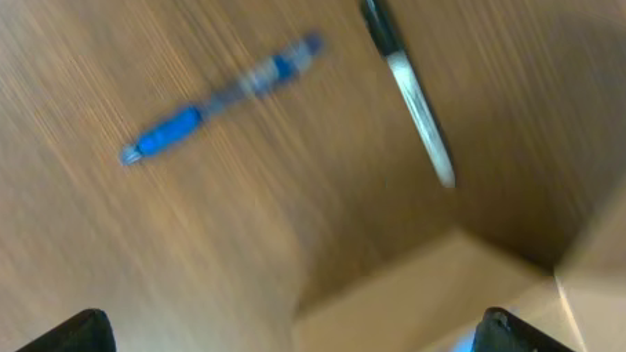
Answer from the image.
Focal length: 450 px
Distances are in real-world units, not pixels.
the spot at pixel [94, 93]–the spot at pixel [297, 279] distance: 176 millimeters.
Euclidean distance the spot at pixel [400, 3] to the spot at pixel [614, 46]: 161 millimeters.
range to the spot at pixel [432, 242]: 318 millimeters.
